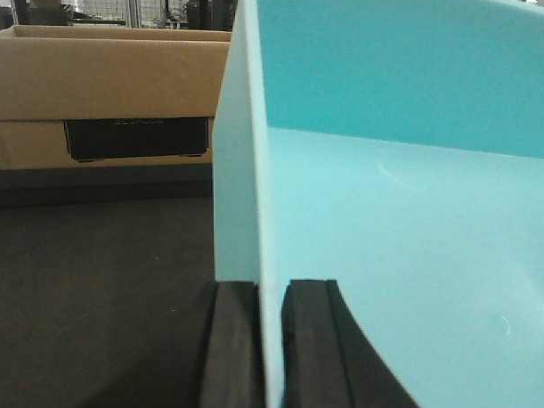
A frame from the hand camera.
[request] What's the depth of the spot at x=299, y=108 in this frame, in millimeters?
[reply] 236mm.
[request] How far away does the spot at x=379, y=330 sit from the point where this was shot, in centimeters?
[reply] 20.2cm.
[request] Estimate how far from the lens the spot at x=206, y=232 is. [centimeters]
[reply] 79.8cm.
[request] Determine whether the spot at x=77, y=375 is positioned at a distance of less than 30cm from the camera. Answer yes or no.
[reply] No.
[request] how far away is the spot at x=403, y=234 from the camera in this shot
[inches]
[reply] 9.1in.
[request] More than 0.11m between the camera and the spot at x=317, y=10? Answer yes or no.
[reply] Yes.
